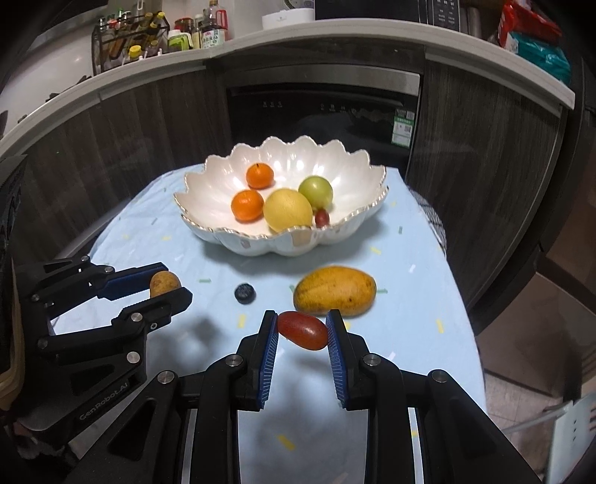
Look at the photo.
Q1. Could you estimate how far the red oblong fruit @ (303, 330) is from the camera? No need to be exact. Spell it out.
A1. eleven centimetres

Q2. I want to know how far the point at (308, 164) is from the camera. No need to be exact. Spell it out.
A2. thirty-nine centimetres

Q3. Say the depth of the mango @ (334, 291). No need to be exact. Spell it out.
A3. nineteen centimetres

Q4. How far from the camera would you say the point at (202, 155) is? No need to be exact. Spell it out.
A4. sixty-nine centimetres

Q5. depth from camera for the small red fruit @ (321, 218)
No need to be exact. Spell it out.
A5. twenty-nine centimetres

